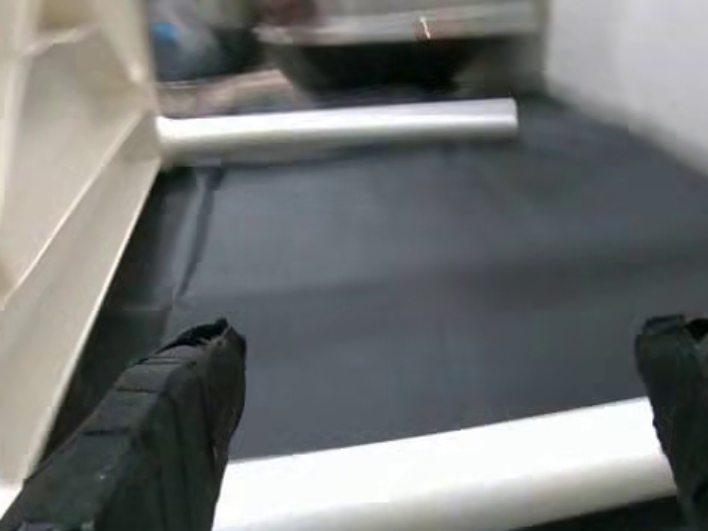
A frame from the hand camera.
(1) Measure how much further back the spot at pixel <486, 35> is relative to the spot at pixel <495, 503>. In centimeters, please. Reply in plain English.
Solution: The spot at pixel <486, 35> is farther from the camera than the spot at pixel <495, 503> by 68.3 centimeters.
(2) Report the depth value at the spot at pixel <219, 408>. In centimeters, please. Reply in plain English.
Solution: The spot at pixel <219, 408> lies at roughly 9.1 centimeters from the camera.
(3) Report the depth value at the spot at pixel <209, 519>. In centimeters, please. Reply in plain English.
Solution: From the viewpoint of this photo, the spot at pixel <209, 519> is 8.4 centimeters away.
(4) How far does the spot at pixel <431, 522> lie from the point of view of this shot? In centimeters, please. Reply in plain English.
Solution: The distance from the camera to the spot at pixel <431, 522> is 20.5 centimeters.
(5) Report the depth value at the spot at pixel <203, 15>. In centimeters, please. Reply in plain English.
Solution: Looking through the camera, the spot at pixel <203, 15> is about 112.1 centimeters away.
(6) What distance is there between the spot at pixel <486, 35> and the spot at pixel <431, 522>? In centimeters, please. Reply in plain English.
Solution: The distance from the spot at pixel <486, 35> to the spot at pixel <431, 522> is 82.5 centimeters.
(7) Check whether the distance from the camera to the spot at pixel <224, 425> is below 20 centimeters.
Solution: yes
